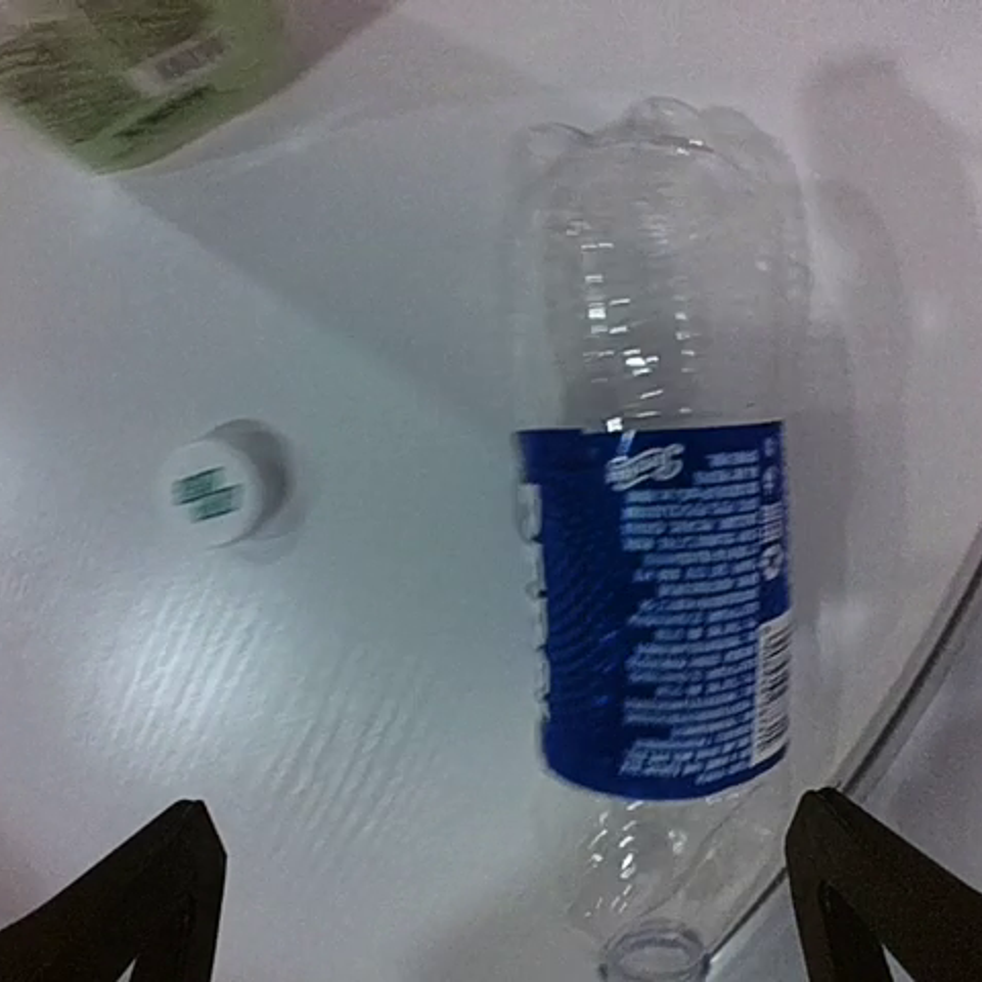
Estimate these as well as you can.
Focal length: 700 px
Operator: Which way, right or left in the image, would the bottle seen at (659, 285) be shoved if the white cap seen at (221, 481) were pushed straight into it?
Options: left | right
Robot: right
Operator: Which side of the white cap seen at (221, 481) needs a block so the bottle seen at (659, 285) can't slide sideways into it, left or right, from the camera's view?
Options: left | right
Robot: right
